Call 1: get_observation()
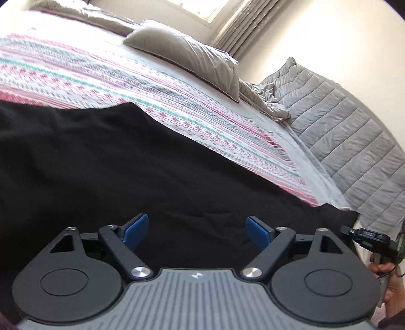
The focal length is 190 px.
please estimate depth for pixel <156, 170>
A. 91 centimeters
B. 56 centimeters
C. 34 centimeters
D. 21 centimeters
D
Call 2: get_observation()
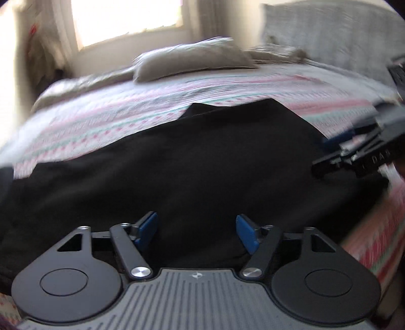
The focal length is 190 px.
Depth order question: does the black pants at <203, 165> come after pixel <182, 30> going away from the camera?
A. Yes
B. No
B
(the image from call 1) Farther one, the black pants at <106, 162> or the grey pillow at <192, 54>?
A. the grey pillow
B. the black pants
A
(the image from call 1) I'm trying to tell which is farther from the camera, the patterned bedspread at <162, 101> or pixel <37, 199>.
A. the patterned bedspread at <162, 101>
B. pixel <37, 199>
A
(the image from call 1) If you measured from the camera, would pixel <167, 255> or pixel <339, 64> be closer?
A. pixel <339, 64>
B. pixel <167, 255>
B
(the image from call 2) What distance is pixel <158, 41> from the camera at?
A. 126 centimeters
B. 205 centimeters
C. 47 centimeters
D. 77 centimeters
B
